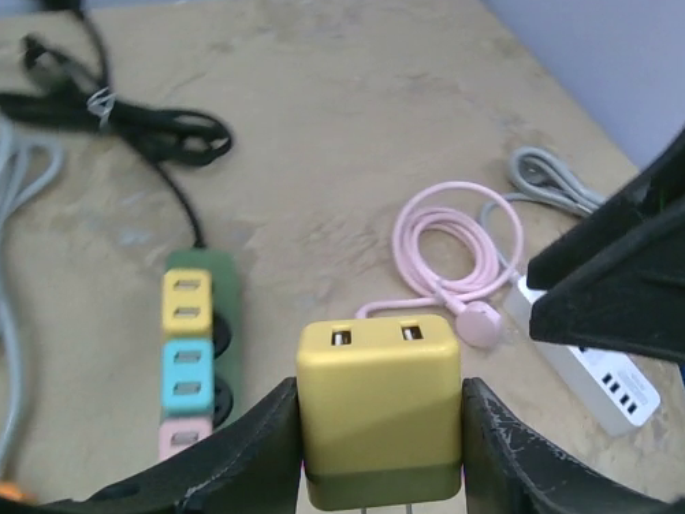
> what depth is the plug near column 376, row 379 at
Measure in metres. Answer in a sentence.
The plug near column 376, row 379 lies at roughly 0.124 m from the camera.
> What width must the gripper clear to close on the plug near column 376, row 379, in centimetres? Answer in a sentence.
The width of the plug near column 376, row 379 is 3.8 cm.
